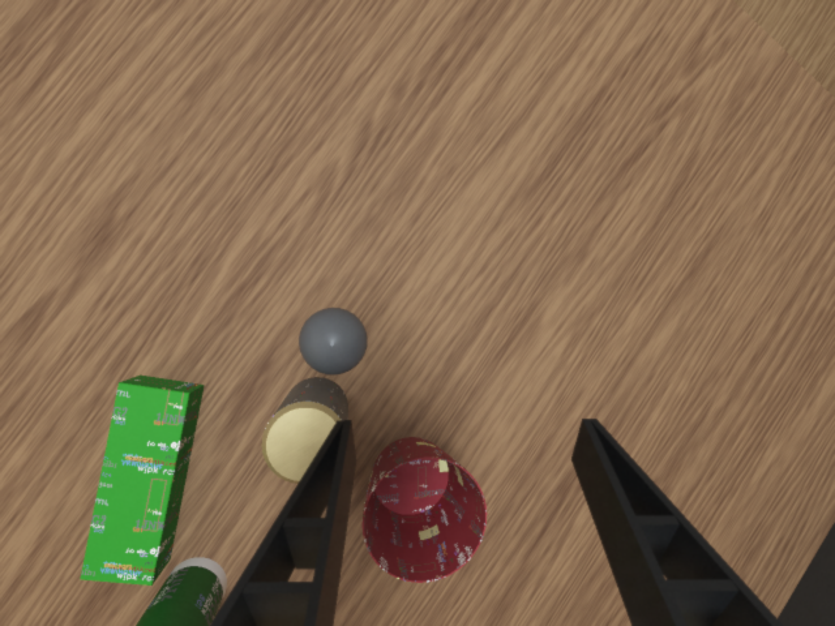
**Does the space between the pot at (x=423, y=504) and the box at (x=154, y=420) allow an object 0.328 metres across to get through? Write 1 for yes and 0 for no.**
0

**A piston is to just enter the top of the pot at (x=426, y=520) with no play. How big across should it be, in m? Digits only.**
0.108

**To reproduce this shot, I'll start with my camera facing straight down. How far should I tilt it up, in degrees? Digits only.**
9

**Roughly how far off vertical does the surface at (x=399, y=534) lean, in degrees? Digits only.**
8

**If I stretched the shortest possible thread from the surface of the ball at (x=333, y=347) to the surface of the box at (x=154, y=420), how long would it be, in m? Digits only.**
0.106

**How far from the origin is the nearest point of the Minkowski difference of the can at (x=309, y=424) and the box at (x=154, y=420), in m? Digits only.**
0.082

